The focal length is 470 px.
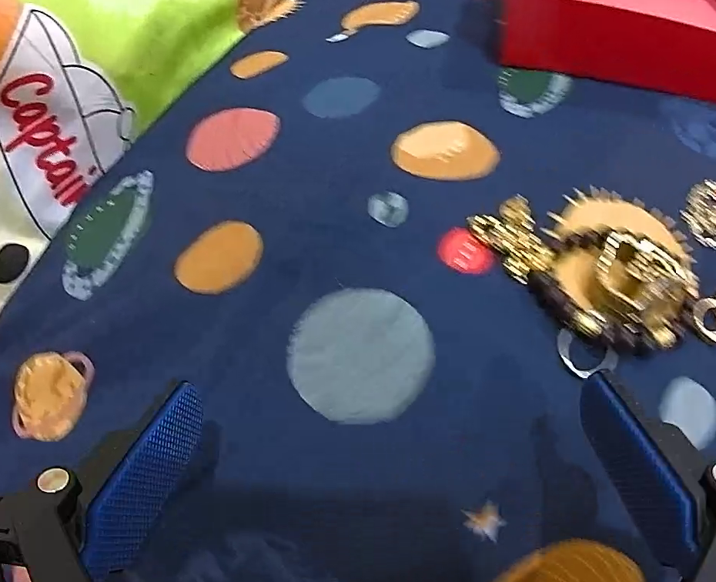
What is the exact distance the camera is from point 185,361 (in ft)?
0.522

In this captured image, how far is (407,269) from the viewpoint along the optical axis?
17.3cm

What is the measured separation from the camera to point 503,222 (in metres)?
0.180

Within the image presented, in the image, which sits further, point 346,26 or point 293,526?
point 346,26

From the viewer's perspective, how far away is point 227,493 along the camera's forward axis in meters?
0.134

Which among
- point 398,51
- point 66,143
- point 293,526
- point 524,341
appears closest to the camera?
point 293,526

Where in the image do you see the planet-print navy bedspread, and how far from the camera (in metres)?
(308, 169), 0.207 metres

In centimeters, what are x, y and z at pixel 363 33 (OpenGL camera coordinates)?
(0.2, 16.9, -27.9)

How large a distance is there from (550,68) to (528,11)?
0.039 metres

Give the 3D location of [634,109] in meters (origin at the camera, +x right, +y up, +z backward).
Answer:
(0.152, 0.097, -0.214)

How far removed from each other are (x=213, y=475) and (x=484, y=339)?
9.9 cm

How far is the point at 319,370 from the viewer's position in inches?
6.06

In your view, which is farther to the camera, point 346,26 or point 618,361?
point 346,26

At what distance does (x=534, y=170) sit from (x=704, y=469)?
0.513 feet

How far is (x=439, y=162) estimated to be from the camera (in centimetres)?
20.2

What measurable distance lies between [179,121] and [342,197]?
0.398ft

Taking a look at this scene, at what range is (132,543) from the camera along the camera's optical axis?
7.8 cm

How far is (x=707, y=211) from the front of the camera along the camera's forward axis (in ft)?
0.569
